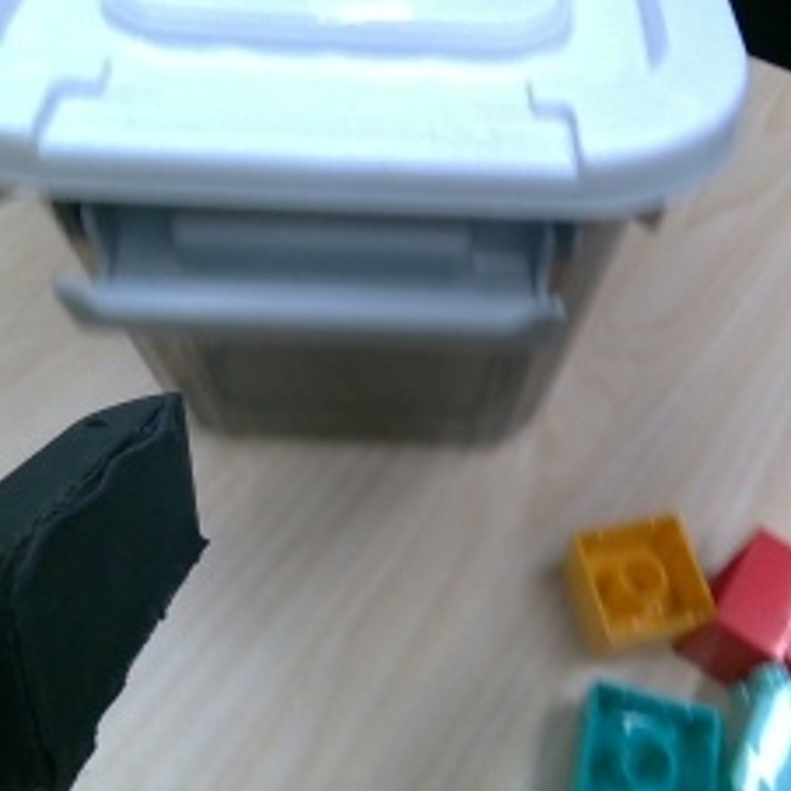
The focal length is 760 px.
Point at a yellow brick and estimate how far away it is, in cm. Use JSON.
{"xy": [635, 575], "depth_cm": 21.3}
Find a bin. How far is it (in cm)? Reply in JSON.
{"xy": [313, 148], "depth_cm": 13.4}
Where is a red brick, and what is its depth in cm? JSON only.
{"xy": [768, 603], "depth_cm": 19.7}
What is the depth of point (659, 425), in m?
0.27
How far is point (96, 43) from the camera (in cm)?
15.1
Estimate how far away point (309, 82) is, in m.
0.15
